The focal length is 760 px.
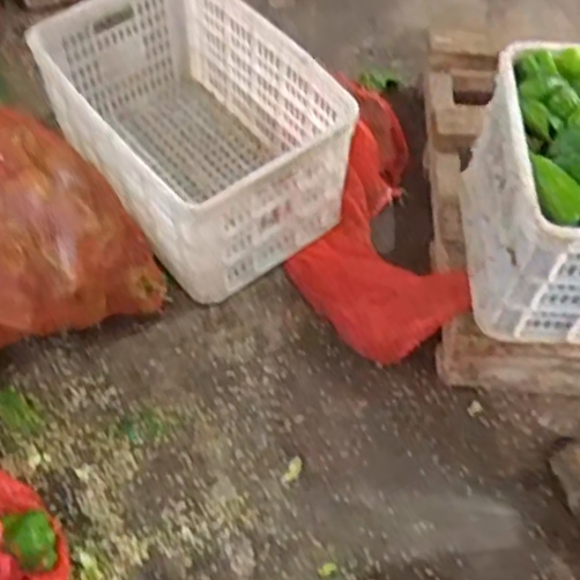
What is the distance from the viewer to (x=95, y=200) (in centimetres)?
121.2

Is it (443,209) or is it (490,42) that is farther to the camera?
(490,42)

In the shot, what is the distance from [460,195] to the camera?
4.262 ft

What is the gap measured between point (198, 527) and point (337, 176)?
0.619m

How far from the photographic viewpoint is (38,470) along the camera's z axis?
1.168 m

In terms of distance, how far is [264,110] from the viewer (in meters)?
1.448

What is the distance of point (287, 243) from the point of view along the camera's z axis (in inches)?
55.38

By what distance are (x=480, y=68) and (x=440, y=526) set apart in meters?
0.933

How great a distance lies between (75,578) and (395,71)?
1.152 m

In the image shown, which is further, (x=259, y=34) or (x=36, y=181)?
(x=259, y=34)

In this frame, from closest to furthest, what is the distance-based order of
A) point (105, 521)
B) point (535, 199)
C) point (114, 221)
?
point (535, 199)
point (105, 521)
point (114, 221)

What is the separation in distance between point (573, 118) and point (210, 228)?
55.5cm

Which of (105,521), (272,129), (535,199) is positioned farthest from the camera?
(272,129)

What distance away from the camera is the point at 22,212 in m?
1.139

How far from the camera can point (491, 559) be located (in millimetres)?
1133

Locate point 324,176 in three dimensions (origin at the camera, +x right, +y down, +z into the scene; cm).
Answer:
(5.7, -19.2, 127.4)

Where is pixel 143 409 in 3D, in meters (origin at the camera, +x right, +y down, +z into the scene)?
(-0.237, 0.194, 1.229)

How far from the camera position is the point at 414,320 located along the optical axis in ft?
4.012

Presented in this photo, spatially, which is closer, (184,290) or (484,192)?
(484,192)

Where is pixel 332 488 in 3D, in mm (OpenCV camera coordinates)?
(66, 309, 1188)

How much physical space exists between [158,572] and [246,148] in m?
0.808

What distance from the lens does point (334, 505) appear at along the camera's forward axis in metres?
1.172

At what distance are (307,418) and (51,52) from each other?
77.6 cm
